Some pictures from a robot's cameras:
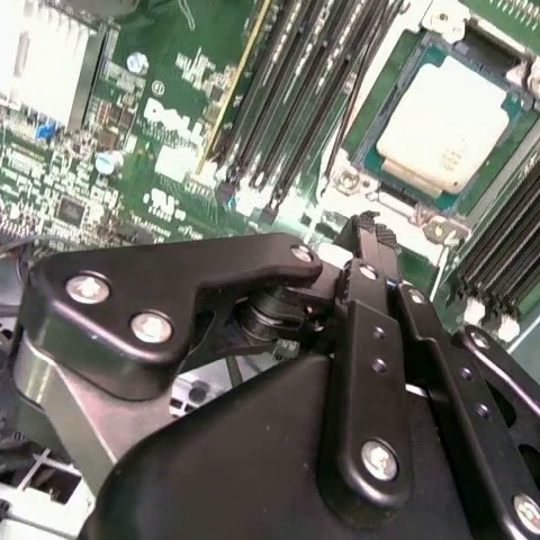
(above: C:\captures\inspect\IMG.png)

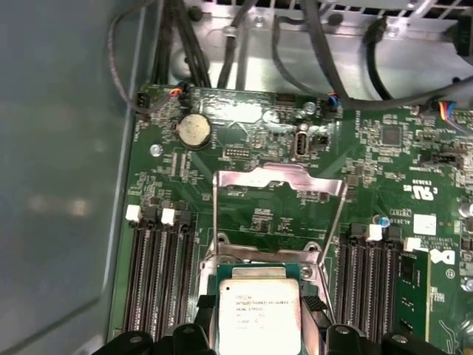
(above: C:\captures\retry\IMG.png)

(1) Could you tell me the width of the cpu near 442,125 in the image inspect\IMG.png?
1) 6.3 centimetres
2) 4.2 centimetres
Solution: 2) 4.2 centimetres
